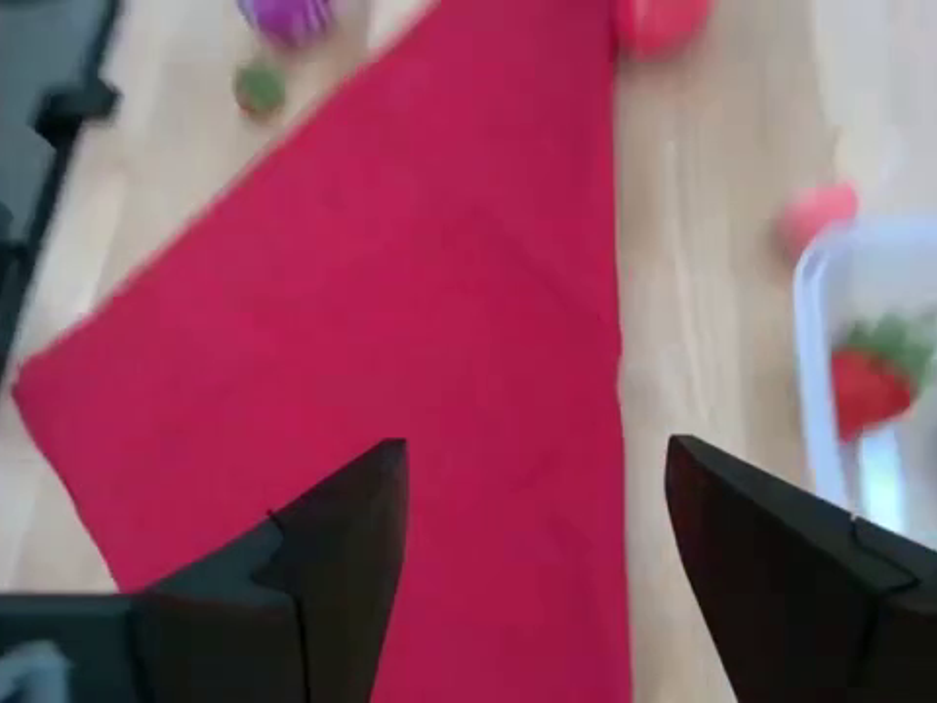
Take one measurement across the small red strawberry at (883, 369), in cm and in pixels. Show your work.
Real span ≈ 3.7 cm
Edge pixels: (883, 319), (883, 422)
Apparent span = 422 − 319 = 103 px
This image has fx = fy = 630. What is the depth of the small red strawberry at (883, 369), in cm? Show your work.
Distance = focal length × real span ÷ apparent span = 630 × 3.7 ÷ 103 = 22.6 cm
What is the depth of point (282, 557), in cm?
6.4
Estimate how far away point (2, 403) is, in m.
0.33
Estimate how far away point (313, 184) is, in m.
0.33
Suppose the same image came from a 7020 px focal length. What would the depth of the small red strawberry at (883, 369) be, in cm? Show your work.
Distance = focal length × real span ÷ apparent span = 7020 × 3.7 ÷ 103 = 252.2 cm
